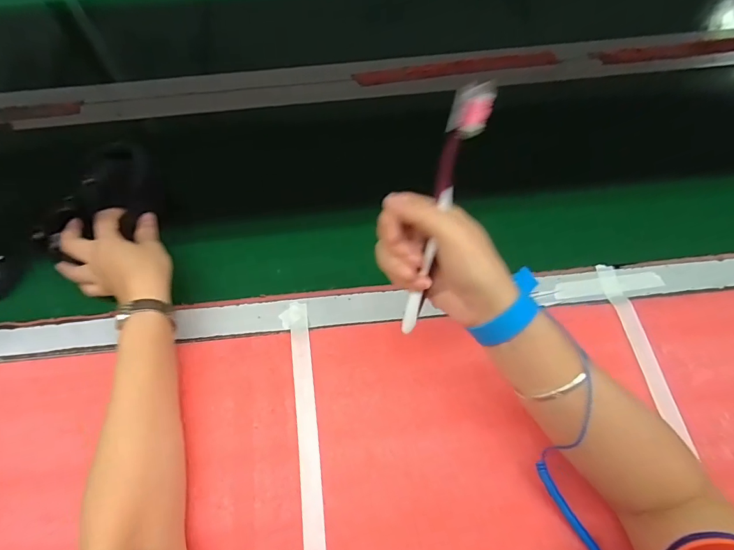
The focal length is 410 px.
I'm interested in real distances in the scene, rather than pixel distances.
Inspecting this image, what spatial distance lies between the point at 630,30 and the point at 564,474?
0.835 metres

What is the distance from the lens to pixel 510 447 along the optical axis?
38.3 centimetres

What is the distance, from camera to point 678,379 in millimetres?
421

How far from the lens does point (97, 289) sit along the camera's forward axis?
42.4 cm

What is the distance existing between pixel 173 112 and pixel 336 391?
44.1cm

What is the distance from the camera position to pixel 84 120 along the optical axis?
0.578 meters

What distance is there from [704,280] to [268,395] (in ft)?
1.635

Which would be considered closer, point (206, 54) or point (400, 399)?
point (400, 399)

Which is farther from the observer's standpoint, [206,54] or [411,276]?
[206,54]

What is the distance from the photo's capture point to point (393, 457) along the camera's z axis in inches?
15.10

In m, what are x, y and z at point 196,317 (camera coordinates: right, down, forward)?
(-0.190, 0.049, 0.445)

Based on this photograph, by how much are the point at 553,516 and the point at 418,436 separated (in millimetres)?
132

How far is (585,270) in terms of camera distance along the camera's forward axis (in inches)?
19.38

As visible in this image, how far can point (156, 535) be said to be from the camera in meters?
0.299

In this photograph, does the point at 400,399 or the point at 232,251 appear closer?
the point at 400,399

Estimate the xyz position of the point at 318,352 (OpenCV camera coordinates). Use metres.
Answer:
(-0.052, 0.083, 0.426)

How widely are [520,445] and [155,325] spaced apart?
1.183 feet

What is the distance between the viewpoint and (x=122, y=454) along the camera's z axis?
0.320 m

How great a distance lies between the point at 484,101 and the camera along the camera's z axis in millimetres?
276

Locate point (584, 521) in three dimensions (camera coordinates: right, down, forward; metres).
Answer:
(0.188, 0.215, 0.355)

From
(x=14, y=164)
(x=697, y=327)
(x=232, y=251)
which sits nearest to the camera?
(x=697, y=327)

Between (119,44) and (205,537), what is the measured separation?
966mm

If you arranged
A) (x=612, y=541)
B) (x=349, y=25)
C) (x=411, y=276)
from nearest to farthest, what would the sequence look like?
(x=411, y=276) → (x=612, y=541) → (x=349, y=25)
